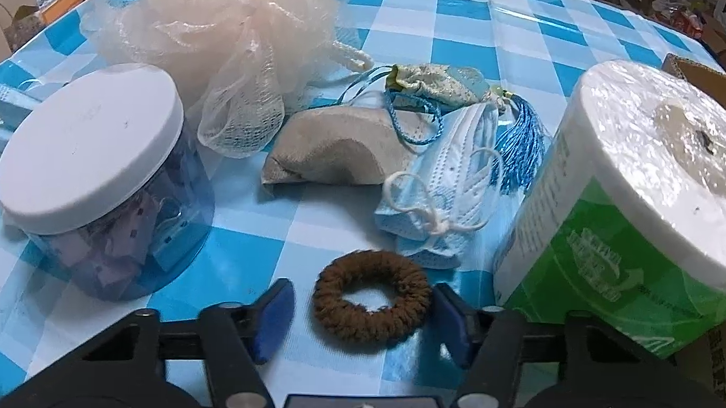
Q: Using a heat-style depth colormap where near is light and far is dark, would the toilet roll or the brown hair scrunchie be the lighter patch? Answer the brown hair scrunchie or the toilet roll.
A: the toilet roll
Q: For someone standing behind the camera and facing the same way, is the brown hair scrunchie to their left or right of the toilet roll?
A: left
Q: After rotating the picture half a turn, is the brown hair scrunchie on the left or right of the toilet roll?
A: right
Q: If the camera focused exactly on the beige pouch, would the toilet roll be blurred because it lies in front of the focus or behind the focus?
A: in front of the focus
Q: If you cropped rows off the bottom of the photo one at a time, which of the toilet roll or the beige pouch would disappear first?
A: the toilet roll
